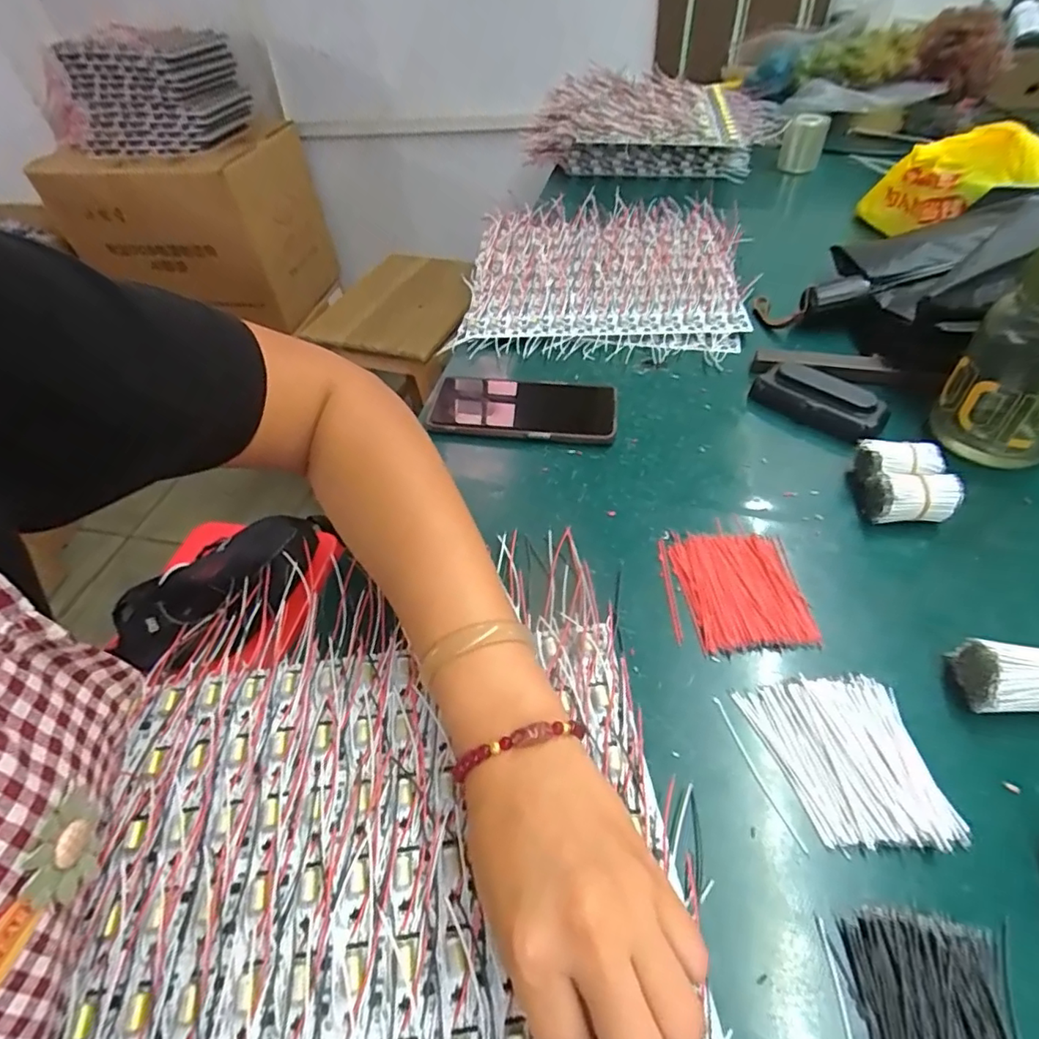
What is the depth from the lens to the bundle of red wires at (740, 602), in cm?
36.9
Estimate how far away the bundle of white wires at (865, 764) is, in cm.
29.5
